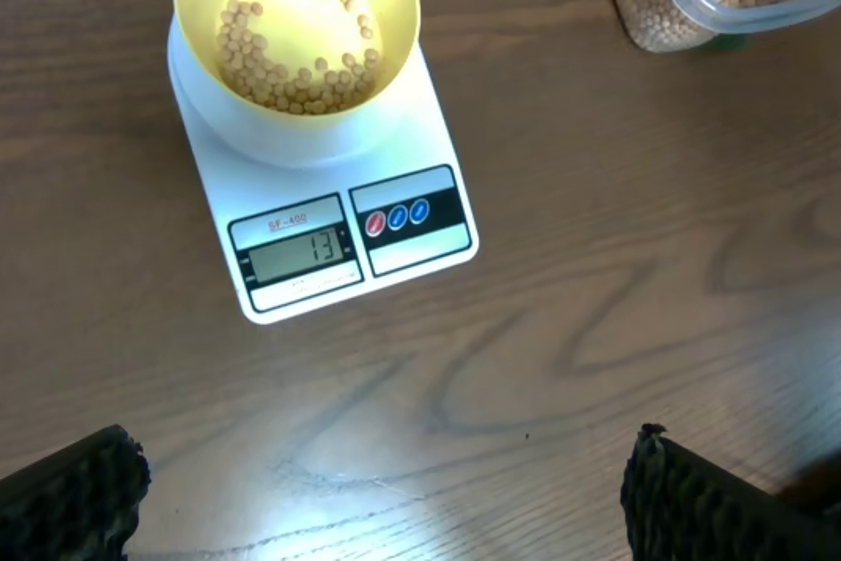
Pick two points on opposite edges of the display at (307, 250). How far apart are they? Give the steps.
Actual size ≈ 5.1 cm
Edges: (254, 266), (338, 242)
Size in the image = √((338 − 254)² + (266 − 242)²) = 87 px
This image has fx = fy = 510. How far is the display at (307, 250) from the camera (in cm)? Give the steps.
Depth = focal length × actual size / size in the image = 510 × 5.1 / 87 = 29.9 cm
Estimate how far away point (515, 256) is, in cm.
34.9
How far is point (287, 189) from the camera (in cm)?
29.9
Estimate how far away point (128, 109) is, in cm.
30.8
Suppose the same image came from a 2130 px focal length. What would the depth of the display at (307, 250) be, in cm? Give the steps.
Depth = focal length × actual size / size in the image = 2130 × 5.1 / 87 = 124.9 cm
